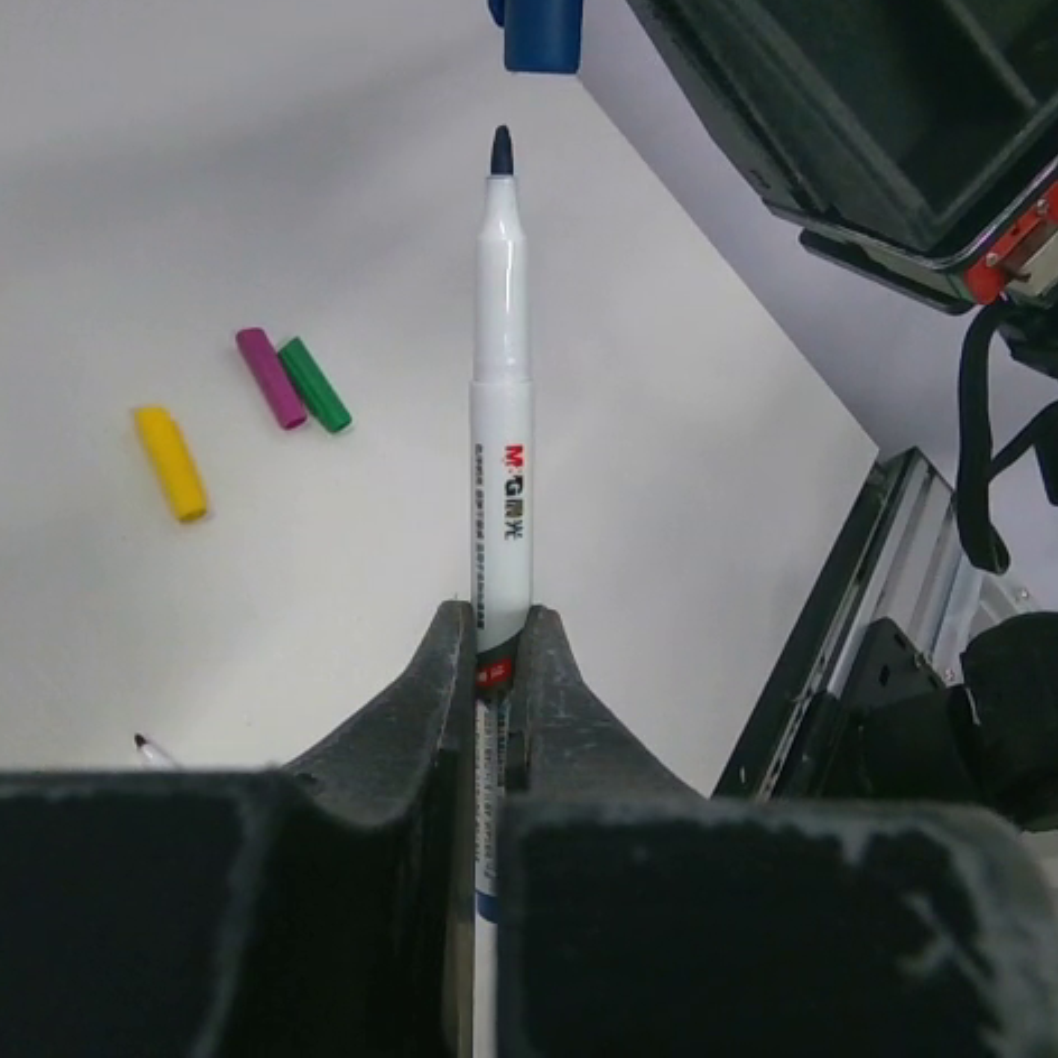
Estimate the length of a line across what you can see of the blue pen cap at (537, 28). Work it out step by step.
Actual size ≈ 1.1 cm
Edge pixels: (505, 28), (581, 28)
Size in the image = 581 - 505 = 76 px
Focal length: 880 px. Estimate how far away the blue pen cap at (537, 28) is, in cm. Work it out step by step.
Distance from the camera = focal length × actual size / size in the image = 880 × 1.1 / 76 = 12.7 cm
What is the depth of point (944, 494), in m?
0.664
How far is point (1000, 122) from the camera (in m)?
0.128
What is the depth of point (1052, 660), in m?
0.370
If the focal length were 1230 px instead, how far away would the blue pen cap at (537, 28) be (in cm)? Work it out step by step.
Distance from the camera = focal length × actual size / size in the image = 1230 × 1.1 / 76 = 17.8 cm
